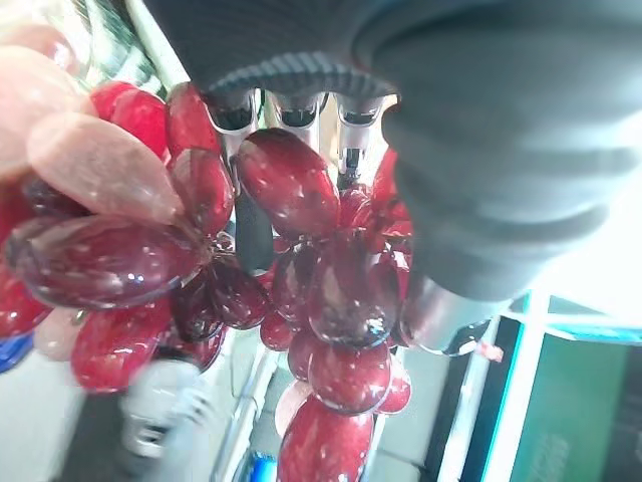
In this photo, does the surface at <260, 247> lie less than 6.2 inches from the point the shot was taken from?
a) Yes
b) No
a) Yes
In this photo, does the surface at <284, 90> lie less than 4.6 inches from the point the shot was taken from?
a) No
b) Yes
b) Yes
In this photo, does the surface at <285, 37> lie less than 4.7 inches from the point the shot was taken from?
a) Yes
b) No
a) Yes
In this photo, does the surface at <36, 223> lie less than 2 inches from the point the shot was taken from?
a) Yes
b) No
b) No
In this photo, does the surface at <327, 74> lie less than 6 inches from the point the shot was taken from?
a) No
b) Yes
b) Yes
